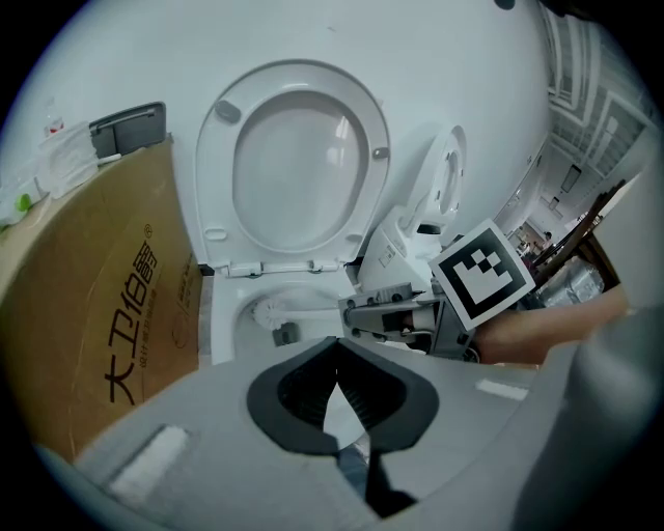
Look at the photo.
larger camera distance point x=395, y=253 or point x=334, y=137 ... Point x=395, y=253.
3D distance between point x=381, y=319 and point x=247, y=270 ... 29.6 cm.
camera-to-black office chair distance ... No black office chair in this image.
